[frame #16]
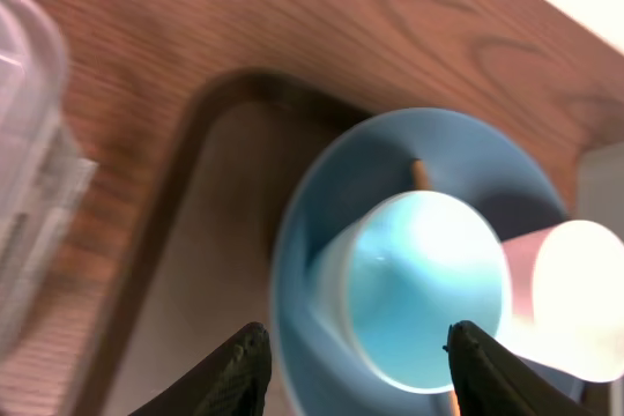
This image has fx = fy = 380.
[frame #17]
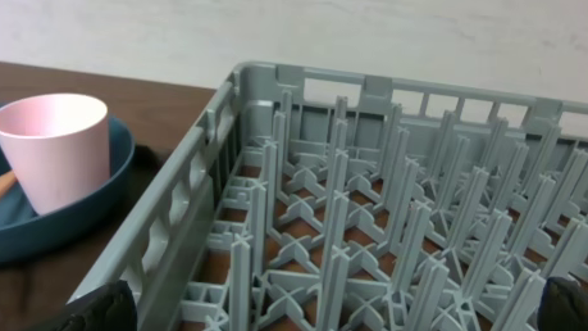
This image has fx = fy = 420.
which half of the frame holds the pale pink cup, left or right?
left
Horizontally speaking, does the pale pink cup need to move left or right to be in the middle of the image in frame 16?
left
